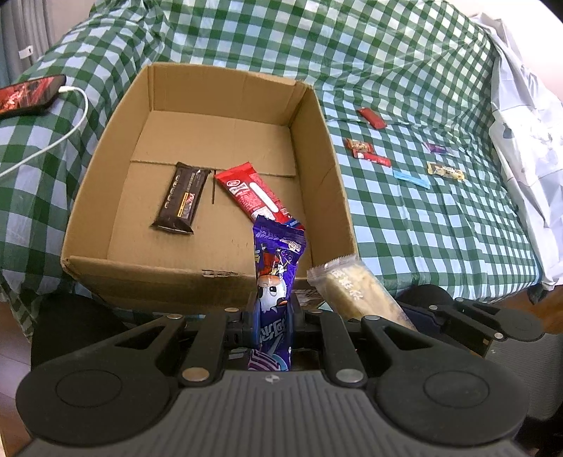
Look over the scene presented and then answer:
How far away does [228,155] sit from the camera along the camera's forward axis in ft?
1.268

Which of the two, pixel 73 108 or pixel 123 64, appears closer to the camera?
pixel 73 108

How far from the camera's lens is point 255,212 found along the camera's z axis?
0.332m

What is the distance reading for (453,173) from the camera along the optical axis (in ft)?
1.783

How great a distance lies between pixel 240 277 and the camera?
202 mm

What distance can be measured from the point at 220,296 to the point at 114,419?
20.7cm

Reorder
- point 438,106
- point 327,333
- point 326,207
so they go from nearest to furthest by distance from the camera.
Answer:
point 327,333
point 326,207
point 438,106

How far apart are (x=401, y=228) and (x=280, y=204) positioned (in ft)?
0.801

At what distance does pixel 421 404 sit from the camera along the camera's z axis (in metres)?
0.043

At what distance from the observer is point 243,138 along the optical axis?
16.29 inches

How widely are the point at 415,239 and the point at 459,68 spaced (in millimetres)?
687

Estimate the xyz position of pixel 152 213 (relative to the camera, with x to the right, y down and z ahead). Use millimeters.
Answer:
(-154, -27, 309)

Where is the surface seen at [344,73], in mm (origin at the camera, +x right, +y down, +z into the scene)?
(187, -429, 582)

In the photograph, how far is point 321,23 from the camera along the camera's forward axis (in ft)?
1.609

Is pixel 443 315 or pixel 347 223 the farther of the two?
pixel 347 223

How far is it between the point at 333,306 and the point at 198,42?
652mm

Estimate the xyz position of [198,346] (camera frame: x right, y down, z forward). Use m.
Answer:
(-0.022, 0.033, 0.070)

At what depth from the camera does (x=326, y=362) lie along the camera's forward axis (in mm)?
65

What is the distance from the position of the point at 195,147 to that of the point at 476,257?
61.2 centimetres

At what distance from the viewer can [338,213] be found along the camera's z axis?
28.0cm

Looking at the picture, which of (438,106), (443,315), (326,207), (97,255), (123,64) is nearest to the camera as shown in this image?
(443,315)

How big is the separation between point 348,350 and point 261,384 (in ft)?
0.095

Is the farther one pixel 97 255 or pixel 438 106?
pixel 438 106
